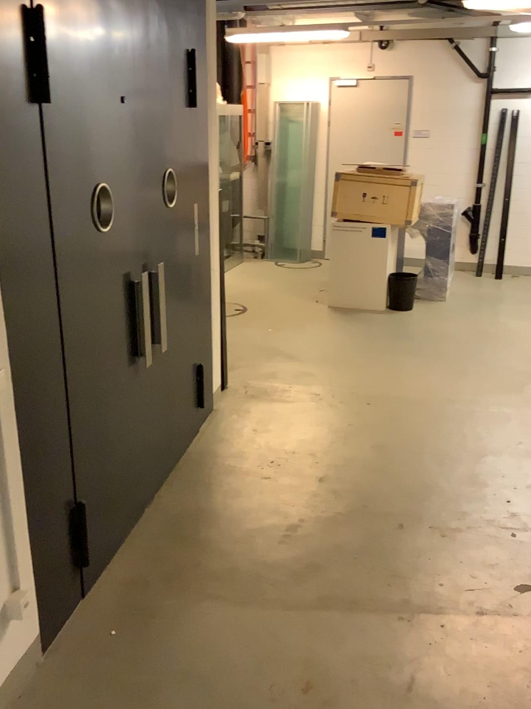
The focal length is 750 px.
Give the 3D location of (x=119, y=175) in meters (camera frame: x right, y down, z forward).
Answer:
(-0.63, -0.77, 3.23)

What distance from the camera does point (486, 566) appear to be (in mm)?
3289

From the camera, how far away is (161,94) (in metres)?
3.74

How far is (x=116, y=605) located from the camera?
9.86 feet

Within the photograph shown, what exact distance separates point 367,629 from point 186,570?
847 millimetres

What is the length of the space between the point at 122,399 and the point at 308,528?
109 cm

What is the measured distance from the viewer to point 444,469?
13.9 ft

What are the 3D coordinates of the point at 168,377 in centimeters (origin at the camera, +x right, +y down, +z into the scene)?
(-54, 13, 411)

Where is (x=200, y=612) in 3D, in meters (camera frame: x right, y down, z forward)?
(-0.26, 1.04, 2.97)

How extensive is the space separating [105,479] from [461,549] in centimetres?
166

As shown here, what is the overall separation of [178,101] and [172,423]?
1747 mm

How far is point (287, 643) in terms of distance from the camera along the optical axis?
2798 millimetres

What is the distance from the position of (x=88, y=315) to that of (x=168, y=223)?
44.4 inches

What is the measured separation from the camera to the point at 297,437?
15.1 ft

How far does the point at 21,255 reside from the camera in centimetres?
242

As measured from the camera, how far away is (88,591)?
3.09 metres

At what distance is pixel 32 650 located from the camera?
2646 mm
